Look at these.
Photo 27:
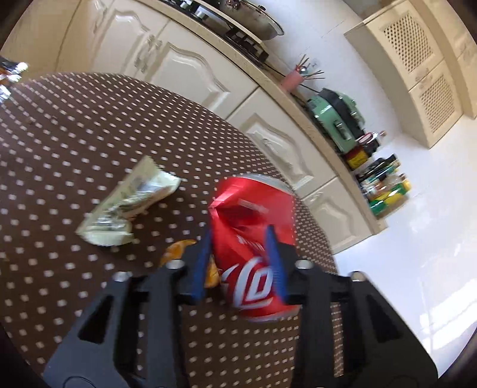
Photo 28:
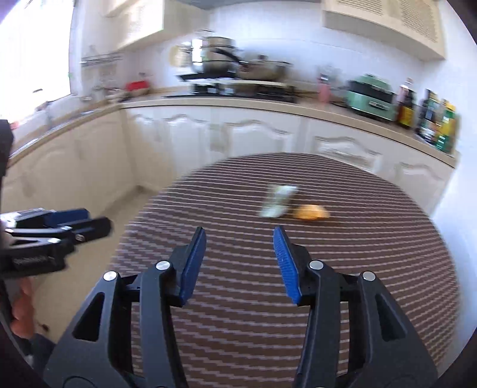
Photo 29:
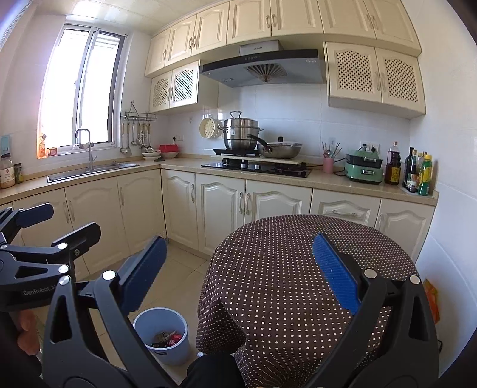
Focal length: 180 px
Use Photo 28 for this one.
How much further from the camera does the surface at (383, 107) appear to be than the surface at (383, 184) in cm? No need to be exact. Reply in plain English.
Relative to the surface at (383, 184), the surface at (383, 107) is further back by 22 centimeters.

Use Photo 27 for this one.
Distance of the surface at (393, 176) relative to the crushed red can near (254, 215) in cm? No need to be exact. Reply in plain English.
Going straight from the crushed red can near (254, 215) to the surface at (393, 176) covers 92 centimeters.

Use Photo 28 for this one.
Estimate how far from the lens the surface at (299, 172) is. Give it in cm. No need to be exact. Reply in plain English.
The camera sees the surface at (299, 172) at a depth of 37 centimeters.

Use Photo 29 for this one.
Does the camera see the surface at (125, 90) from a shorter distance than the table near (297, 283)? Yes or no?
no

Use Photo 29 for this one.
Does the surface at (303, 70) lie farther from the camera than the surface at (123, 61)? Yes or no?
no

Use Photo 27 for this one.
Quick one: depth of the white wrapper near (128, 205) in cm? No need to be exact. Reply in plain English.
The distance from the camera to the white wrapper near (128, 205) is 10 centimeters.

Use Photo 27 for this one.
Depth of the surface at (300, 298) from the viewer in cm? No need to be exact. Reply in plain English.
The picture puts the surface at (300, 298) at a depth of 6 centimeters.

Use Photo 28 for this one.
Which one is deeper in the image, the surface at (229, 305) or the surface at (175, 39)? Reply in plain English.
For the surface at (175, 39) versus the surface at (229, 305), the deeper object is the surface at (175, 39).

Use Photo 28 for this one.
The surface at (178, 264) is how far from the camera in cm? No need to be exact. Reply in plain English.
Along the camera's viewing axis, the surface at (178, 264) is 8 centimeters out.

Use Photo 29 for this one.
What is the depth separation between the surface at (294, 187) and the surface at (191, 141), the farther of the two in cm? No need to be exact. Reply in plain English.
The additional distance from the camera to the surface at (191, 141), beyond the surface at (294, 187), is 100 centimeters.

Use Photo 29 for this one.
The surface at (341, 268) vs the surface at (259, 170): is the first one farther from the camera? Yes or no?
no

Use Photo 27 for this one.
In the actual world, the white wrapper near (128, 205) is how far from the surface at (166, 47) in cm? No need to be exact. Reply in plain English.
The segment joining the white wrapper near (128, 205) and the surface at (166, 47) has a length of 63 centimeters.

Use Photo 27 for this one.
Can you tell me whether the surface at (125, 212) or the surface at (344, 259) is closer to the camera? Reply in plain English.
Depth-wise, of the surface at (125, 212) and the surface at (344, 259), the nearer is the surface at (125, 212).

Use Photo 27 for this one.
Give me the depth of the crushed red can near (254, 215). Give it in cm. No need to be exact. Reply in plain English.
The scene depth at the crushed red can near (254, 215) is 11 centimeters.

